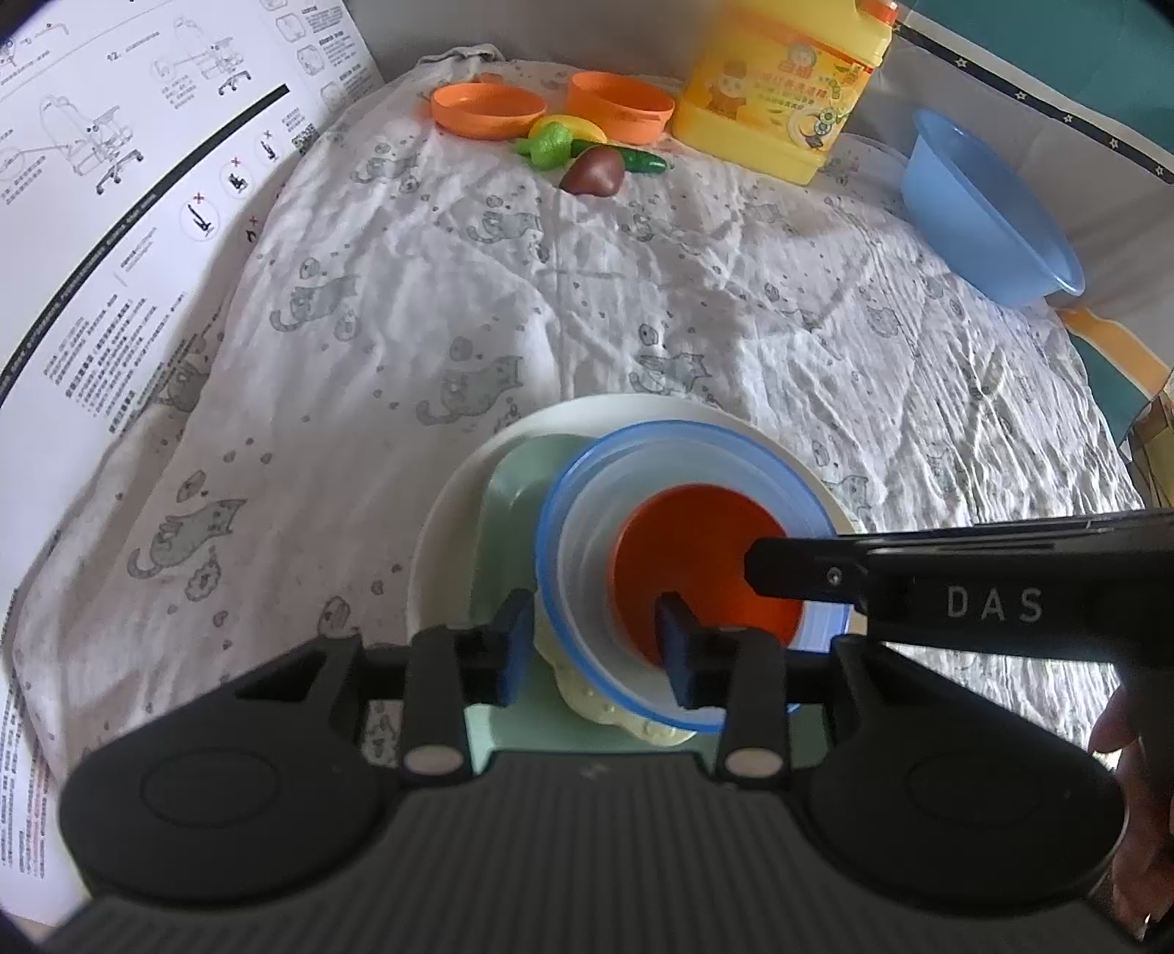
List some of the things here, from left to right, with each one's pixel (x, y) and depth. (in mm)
- white round plate: [439, 587], 176 mm
- orange bowl: [489, 111], 372 mm
- clear bowl with blue rim: [582, 517], 163 mm
- brown toy vegetable: [599, 171], 331 mm
- orange bowl: [629, 110], 360 mm
- green toy pepper: [635, 160], 361 mm
- orange bowl: [693, 541], 162 mm
- yellow plastic jug: [774, 84], 358 mm
- blue plastic basin: [968, 204], 382 mm

